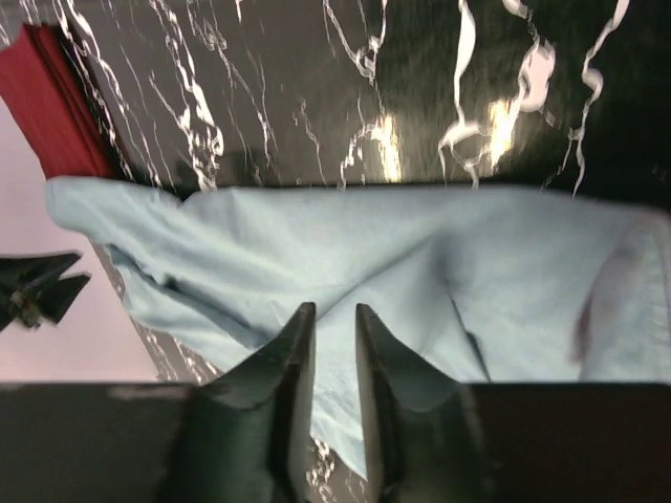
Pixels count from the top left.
i need the depth for the surface at (281,281)
[1] 814 millimetres [2] 303 millimetres [3] 497 millimetres
[2] 303 millimetres
Where along the depth axis is the surface at (642,71), counting from the camera?
[1] 225 millimetres [2] 420 millimetres [3] 120 millimetres [4] 64 millimetres
[3] 120 millimetres
Tell me which of the surface at (172,74) and the surface at (233,339) sits nearer to the lens.
[1] the surface at (233,339) [2] the surface at (172,74)
[2] the surface at (172,74)
Is the surface at (535,368) nearer the camera than the surface at (646,97), or is it the reverse?
[1] the surface at (646,97) [2] the surface at (535,368)
[1] the surface at (646,97)
